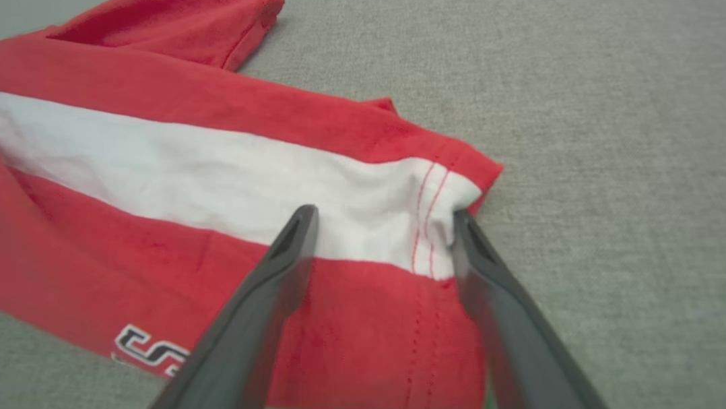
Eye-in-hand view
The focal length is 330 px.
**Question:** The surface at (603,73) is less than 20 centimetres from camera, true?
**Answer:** Yes.

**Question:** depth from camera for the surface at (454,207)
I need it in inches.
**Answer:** Approx. 3.8 inches.

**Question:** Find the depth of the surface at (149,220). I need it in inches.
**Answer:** Approx. 4.7 inches.

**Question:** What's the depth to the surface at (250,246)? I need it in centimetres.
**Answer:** Approx. 10.9 centimetres.

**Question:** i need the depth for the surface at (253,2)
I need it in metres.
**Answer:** Approx. 0.190 metres.

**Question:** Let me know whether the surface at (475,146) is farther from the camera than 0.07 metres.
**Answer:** Yes.

